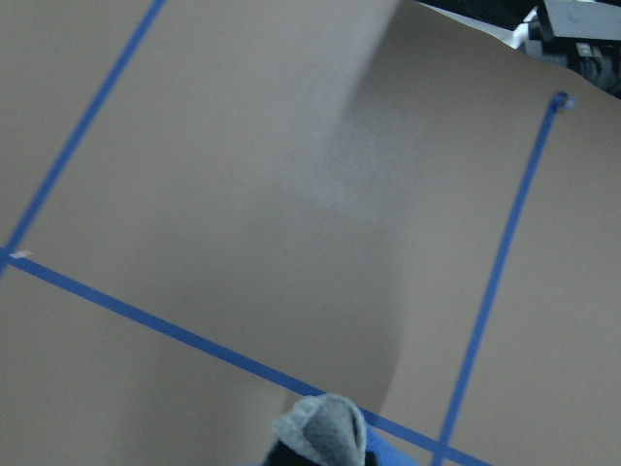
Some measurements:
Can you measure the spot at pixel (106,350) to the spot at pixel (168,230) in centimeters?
Best guess: 11.5 centimetres.

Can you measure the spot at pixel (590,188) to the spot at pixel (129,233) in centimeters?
Best guess: 45.4 centimetres.

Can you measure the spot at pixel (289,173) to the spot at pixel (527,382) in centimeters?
Best guess: 29.3 centimetres.

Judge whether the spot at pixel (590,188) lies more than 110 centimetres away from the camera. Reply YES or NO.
NO.

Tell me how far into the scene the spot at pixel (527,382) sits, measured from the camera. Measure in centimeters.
About 40.9 centimetres from the camera.

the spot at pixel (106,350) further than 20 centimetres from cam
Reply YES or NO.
YES.

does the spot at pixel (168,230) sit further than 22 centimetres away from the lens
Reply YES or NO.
YES.

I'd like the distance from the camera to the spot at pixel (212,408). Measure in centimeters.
It's about 38.1 centimetres away.

